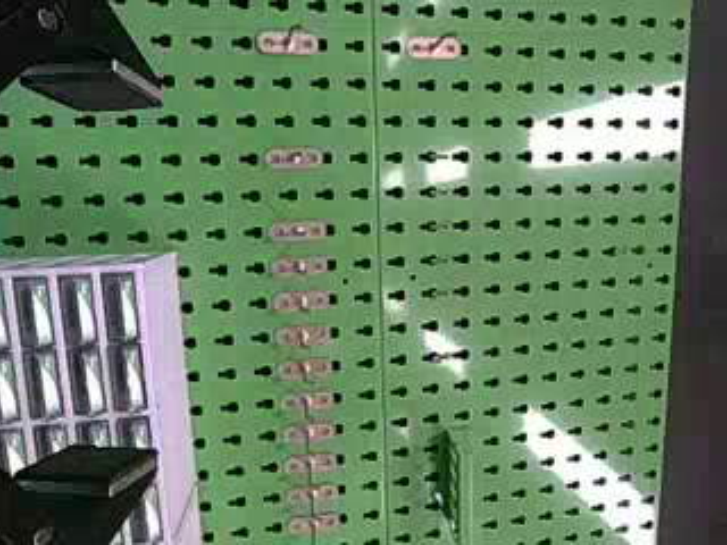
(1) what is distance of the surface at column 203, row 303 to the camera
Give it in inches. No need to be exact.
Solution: 27 inches.
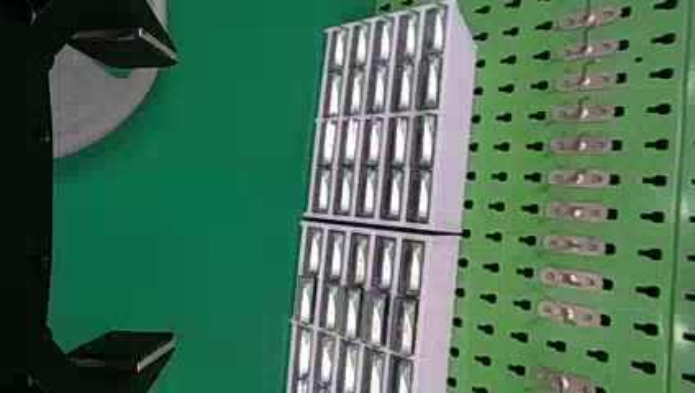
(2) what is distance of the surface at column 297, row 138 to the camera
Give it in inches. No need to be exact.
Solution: 23 inches.
